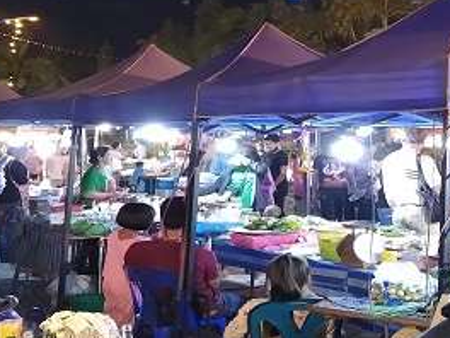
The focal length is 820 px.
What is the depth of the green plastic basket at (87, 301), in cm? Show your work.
Opposite edges: (66, 302), (103, 302)
True span ≈ 33.3 cm
Span in the image = 103 - 66 = 37 px
Depth = focal length × true span / span in the image = 820 × 33.3 / 37 = 738.0 cm
